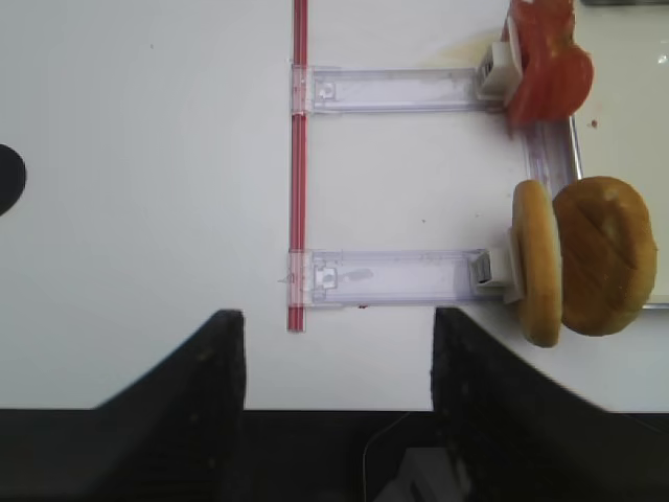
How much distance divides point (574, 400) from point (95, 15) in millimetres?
435

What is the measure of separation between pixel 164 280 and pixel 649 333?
1.035 feet

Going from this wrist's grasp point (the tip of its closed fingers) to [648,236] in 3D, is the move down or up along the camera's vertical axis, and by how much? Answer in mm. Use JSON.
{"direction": "up", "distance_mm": 23}

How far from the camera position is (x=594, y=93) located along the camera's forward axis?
37.1cm

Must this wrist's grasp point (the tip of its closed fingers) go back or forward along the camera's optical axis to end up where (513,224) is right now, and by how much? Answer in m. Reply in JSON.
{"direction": "forward", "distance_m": 0.177}

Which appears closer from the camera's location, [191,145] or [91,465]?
[91,465]

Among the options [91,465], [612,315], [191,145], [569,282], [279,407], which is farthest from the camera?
[191,145]

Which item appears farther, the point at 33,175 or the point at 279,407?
the point at 33,175

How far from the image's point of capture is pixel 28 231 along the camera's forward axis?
354 mm

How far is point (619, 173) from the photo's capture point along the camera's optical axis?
13.97 inches

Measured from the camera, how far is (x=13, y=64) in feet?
1.277

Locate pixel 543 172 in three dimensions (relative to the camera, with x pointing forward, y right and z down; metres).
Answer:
(0.358, 0.144, -0.038)

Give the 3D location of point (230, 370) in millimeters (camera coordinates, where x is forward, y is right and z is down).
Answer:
(105, -22, 29)

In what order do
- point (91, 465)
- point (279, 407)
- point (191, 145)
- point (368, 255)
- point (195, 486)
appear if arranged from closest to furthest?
point (91, 465) → point (195, 486) → point (279, 407) → point (368, 255) → point (191, 145)

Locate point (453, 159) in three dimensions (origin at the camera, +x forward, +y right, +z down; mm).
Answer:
(362, 83, -47)

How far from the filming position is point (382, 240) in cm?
34.7

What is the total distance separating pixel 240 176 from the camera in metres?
0.361

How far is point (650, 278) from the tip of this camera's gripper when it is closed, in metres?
0.195

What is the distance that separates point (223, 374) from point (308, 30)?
0.342m

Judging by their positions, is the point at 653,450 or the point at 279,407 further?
the point at 279,407

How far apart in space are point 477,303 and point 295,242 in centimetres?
12.7

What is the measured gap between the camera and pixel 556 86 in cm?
31.8

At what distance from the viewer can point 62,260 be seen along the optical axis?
348 millimetres

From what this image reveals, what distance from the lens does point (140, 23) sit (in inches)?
15.62

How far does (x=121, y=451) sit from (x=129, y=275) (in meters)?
0.302

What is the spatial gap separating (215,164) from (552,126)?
240 millimetres

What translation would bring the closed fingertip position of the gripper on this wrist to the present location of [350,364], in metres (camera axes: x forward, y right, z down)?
(0.205, 0.008, 0.060)
